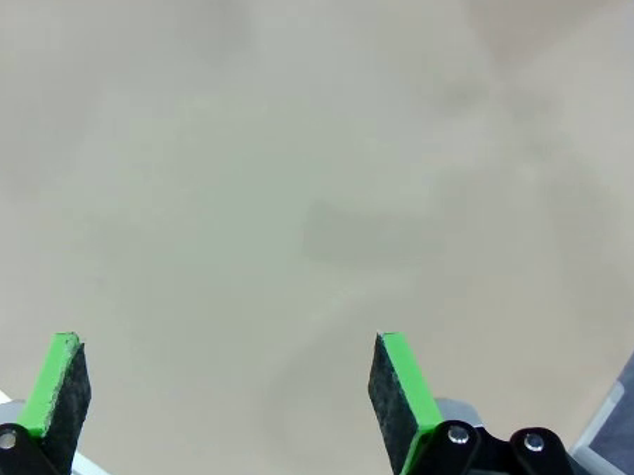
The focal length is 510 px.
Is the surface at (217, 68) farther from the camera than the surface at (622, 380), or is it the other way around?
Between the surface at (622, 380) and the surface at (217, 68), the one that lies farther from the camera is the surface at (622, 380).
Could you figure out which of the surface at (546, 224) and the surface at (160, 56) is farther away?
Between the surface at (546, 224) and the surface at (160, 56), the greater distance from the camera belongs to the surface at (546, 224).
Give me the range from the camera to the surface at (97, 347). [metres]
Along the camera's viewing axis, the surface at (97, 347) is 0.335 m out.
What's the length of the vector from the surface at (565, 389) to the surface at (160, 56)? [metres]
Measured in 3D, the distance from the surface at (565, 389) to the surface at (160, 56) is 0.415 m.
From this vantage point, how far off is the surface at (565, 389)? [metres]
The surface at (565, 389) appears at a camera distance of 0.389 m.
